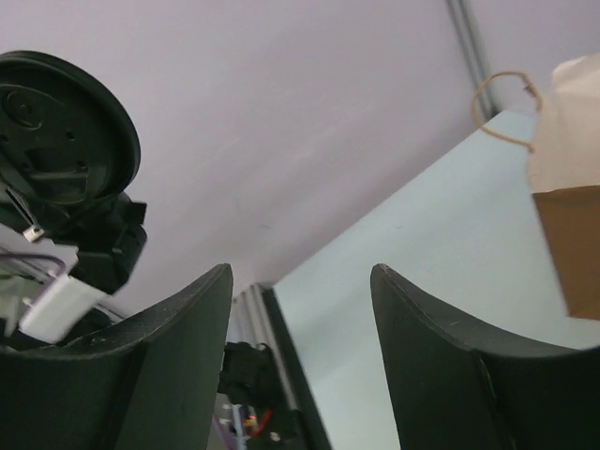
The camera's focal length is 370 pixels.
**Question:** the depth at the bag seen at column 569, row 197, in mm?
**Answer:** The z-distance from the camera to the bag seen at column 569, row 197 is 358 mm.

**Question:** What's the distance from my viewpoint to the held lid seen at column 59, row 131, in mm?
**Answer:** The held lid seen at column 59, row 131 sits 219 mm from the camera.

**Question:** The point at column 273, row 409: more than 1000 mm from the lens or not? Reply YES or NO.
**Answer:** NO

